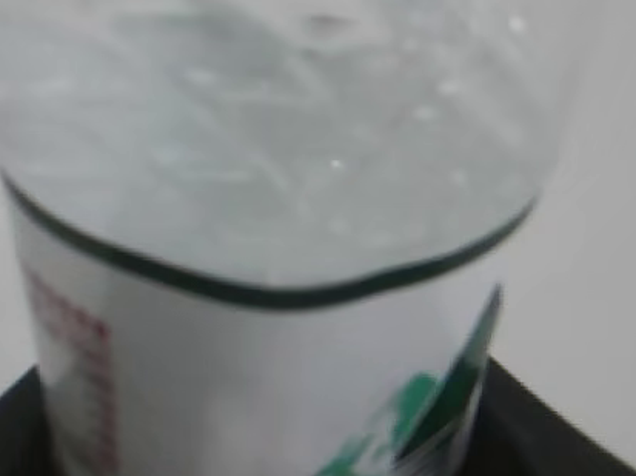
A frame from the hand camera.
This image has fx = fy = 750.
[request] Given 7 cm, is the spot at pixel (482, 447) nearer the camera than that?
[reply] No.
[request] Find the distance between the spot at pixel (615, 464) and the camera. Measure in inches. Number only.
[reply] 3
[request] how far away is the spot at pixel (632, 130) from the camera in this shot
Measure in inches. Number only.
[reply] 17
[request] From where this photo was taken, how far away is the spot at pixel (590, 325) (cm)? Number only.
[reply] 43
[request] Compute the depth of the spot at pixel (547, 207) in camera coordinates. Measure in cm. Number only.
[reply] 46
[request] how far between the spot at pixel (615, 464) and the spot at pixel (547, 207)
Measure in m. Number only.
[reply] 0.38
